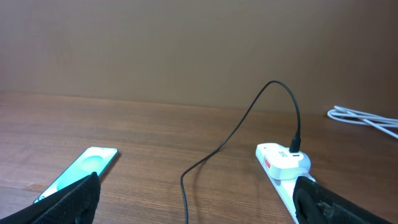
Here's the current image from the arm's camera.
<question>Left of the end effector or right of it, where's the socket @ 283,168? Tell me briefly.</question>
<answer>With respect to the fingers, the socket @ 283,168 is located on the right.</answer>
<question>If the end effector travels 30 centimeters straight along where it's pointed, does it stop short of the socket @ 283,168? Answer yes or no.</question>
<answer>no</answer>
